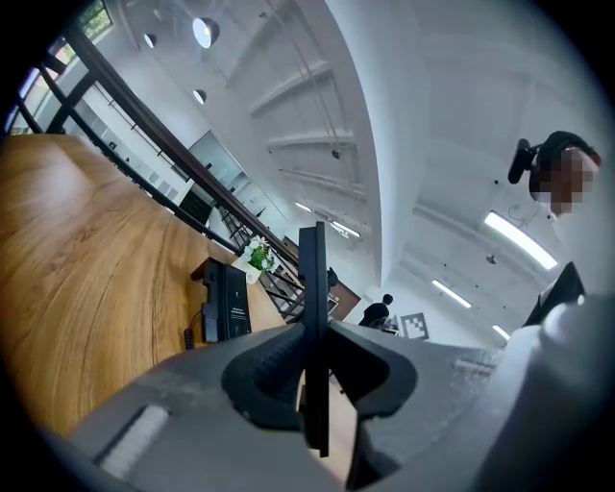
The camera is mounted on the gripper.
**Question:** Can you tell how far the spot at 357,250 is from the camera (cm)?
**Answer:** 538.2 centimeters

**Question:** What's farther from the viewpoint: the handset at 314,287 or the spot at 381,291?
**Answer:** The spot at 381,291

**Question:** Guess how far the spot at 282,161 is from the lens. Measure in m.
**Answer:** 4.576 meters

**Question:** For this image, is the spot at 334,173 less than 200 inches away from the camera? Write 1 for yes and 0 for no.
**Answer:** 1

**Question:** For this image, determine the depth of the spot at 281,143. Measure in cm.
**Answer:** 370.4 centimeters

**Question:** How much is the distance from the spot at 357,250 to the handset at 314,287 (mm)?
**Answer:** 5579 millimeters

